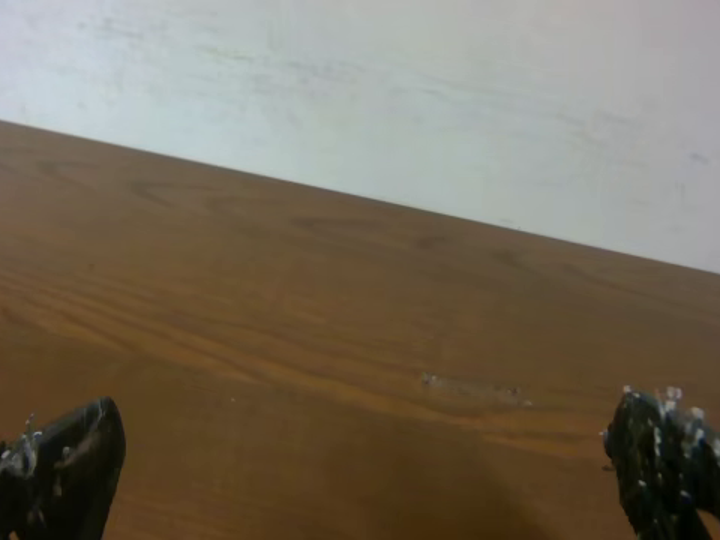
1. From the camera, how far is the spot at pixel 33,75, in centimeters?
61.6 cm
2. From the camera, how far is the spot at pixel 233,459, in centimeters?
27.2 cm
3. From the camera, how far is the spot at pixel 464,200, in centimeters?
60.5 cm
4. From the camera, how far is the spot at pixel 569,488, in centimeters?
28.9 cm
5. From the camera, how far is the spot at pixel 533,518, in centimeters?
26.9 cm
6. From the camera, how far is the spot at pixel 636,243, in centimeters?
59.6 cm
